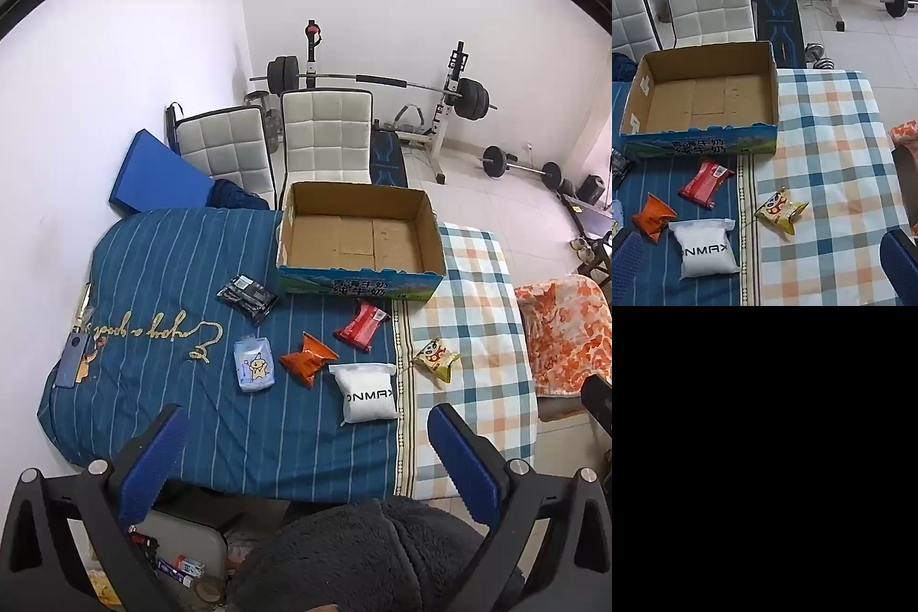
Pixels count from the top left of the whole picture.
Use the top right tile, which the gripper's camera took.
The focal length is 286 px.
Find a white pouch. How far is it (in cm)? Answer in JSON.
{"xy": [708, 249], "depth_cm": 48.9}
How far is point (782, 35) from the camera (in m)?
1.724
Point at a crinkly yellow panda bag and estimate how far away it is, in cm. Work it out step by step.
Location: (780, 211)
Edges: (766, 201), (797, 218)
Apparent span = √((797 - 766)² + (218 - 201)²) = 35 px
Actual span ≈ 7.0 cm
Distance from the camera = focal length × actual span / apparent span = 286 × 7.0 / 35 = 57.2 cm
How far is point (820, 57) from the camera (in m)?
1.746
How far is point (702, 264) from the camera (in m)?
0.481
